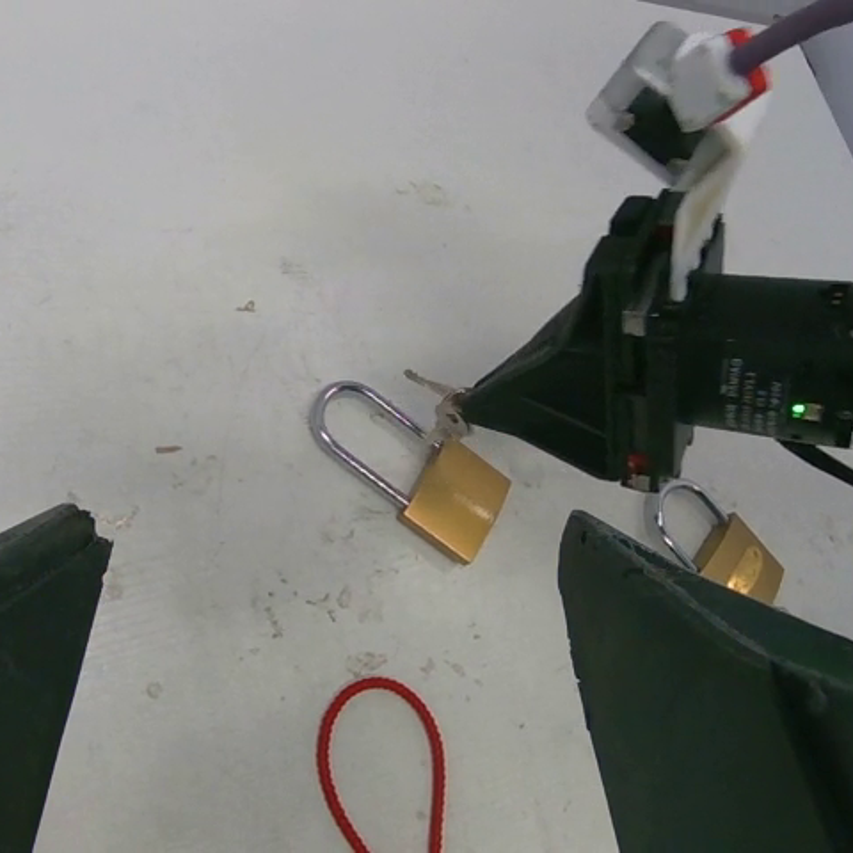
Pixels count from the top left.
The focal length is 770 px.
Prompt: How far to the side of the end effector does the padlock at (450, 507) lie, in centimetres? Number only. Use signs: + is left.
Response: -6

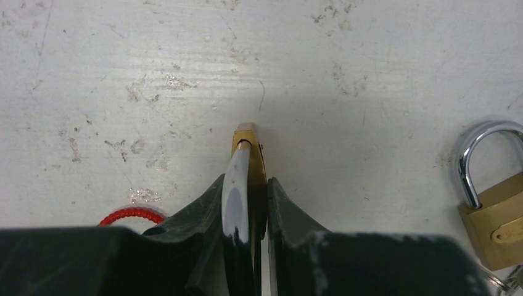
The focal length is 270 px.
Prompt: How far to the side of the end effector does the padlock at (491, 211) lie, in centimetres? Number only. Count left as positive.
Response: -16

